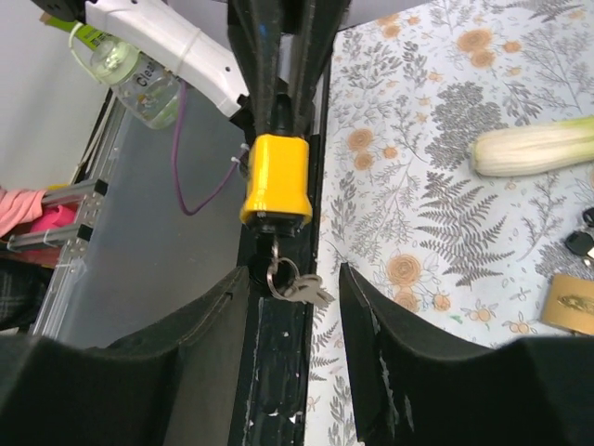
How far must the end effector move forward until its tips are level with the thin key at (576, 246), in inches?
5.4 inches
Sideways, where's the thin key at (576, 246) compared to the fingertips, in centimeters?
27.9 centimeters to the right
